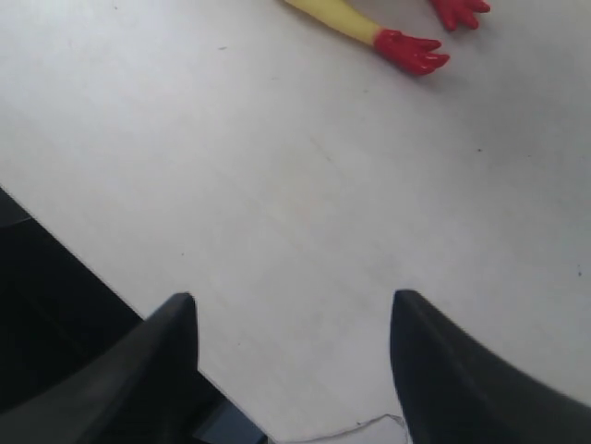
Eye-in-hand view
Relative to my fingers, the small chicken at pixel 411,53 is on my right.
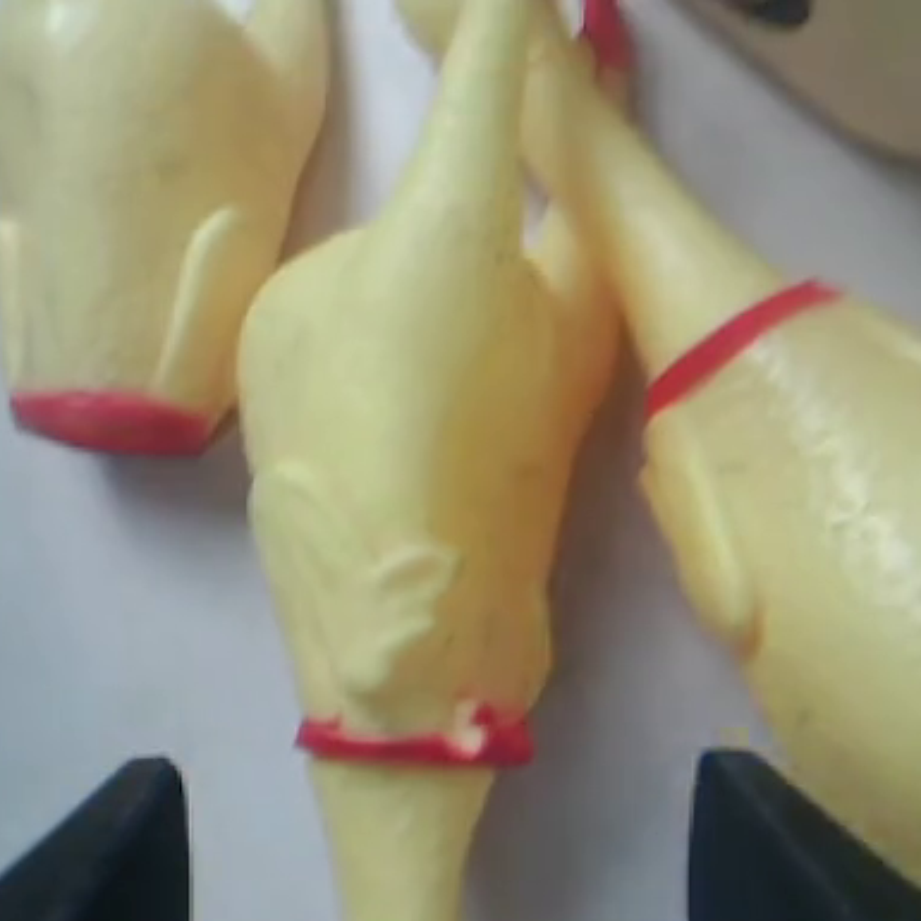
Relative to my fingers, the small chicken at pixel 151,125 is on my left.
